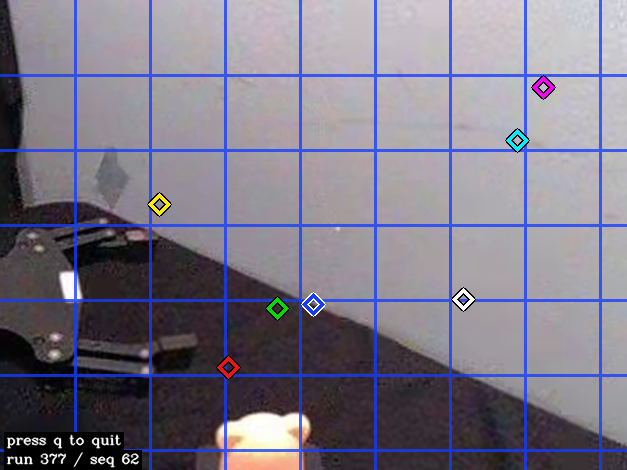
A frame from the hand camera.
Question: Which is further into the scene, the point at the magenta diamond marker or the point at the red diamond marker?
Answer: the point at the red diamond marker

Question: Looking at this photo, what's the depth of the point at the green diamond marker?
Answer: 59.5 cm

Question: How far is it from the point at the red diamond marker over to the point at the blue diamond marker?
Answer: 12.3 cm

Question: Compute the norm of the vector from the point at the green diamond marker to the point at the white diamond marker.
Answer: 16.3 cm

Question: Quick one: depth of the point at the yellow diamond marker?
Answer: 73.2 cm

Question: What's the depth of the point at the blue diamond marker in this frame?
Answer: 60.5 cm

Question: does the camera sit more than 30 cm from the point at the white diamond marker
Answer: yes

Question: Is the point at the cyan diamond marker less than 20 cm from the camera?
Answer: no

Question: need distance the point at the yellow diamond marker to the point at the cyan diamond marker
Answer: 40.5 cm

